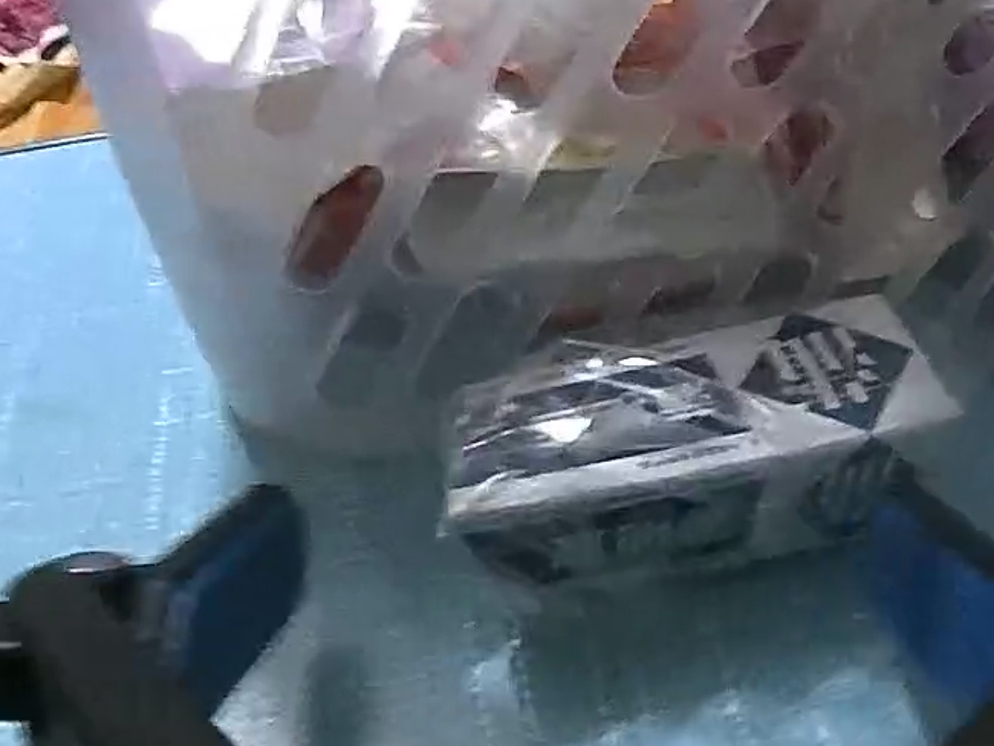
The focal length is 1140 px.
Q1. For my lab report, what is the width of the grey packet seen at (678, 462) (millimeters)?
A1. ~34 mm.

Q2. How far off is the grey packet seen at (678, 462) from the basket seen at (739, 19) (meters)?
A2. ~0.059 m.

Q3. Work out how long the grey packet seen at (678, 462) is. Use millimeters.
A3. ~70 mm.

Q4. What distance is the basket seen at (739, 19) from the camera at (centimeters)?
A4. ~15.0 cm.

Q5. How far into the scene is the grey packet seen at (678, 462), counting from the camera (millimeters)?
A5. ~144 mm.

